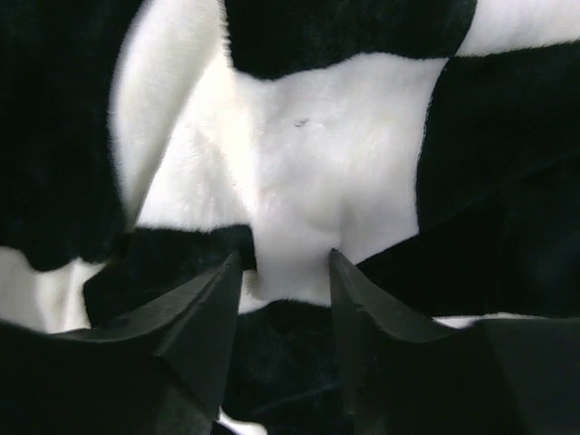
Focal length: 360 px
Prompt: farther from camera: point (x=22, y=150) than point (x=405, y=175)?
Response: Yes

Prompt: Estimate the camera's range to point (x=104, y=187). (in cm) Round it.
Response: 14

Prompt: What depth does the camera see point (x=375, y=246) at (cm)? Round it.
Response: 14

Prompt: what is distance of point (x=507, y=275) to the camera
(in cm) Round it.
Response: 13

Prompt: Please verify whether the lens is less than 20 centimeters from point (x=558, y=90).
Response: Yes

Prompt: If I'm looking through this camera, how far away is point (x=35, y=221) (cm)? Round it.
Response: 17

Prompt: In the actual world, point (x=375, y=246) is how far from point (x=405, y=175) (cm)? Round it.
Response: 3

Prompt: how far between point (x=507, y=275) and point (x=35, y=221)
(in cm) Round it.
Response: 21

